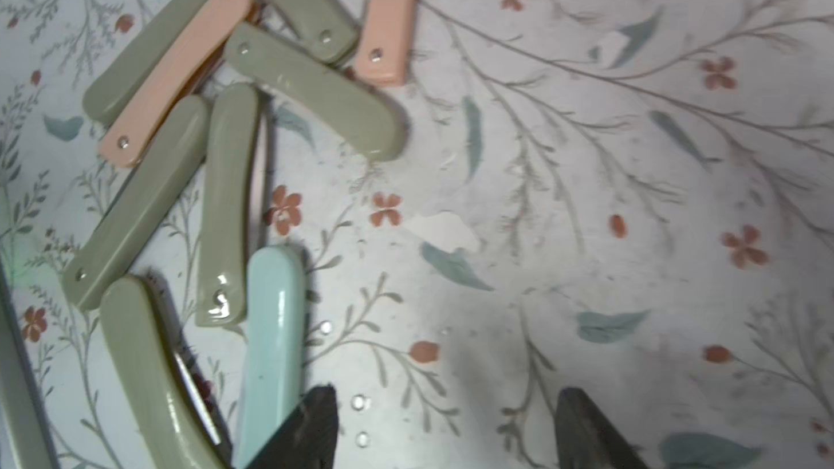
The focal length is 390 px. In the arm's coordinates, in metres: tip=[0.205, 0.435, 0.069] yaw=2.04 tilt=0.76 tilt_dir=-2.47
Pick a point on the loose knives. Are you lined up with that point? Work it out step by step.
Loose knives: at (311, 88)
Going straight down, the gripper lands at: (472, 379)
Gap right in the image ≈ -0.068 m
Gap up in the image ≈ 0.111 m
Image right, in the arm's axes = (cos(yaw), sin(yaw)) = (cos(2.04), sin(2.04)) = (-0.452, 0.892)
Image up, in the arm's axes = (-sin(yaw), cos(yaw)) = (-0.892, -0.452)
Move = gap right · image right + gap up · image up = -0.068 · (-0.452, 0.892) + 0.111 · (-0.892, -0.452) = (-0.068, -0.111) m
Target = tip + move = (0.205, 0.435) + (-0.068, -0.111) = (0.137, 0.324) m
Length of the move = √((-0.068)² + (-0.111)²) = 0.130 m
Lined up (within 0.02 m)? 0.130 ≥ 0.02, so no
